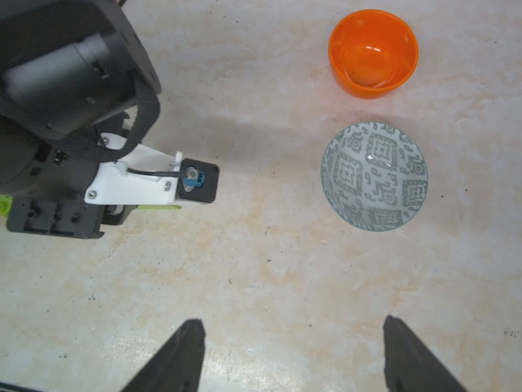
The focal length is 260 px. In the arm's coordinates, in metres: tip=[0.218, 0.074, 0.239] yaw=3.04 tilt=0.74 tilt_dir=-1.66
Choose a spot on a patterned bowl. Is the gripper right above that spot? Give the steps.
Patterned bowl: at (373, 168)
Spot straight below the gripper: (298, 276)
Error right in the picture ≈ 0.092 m
Error up in the picture ≈ 0.117 m
Picture right, in the arm's axes = (cos(yaw), sin(yaw)) = (cos(3.04), sin(3.04)) = (-0.995, 0.101)
Picture up, in the arm's axes = (-sin(yaw), cos(yaw)) = (-0.101, -0.995)
Move = error right * picture right + error up * picture up = 0.092 * (-0.995, 0.101) + 0.117 * (-0.101, -0.995) = (-0.103, -0.107) m
Target = tip + move = (0.218, 0.074) + (-0.103, -0.107) = (0.115, -0.033) m
Length of the move = sqrt((-0.103)^2 + (-0.107)^2) = 0.149 m
Lined up (within 0.02 m)? 0.149 >= 0.02, so no
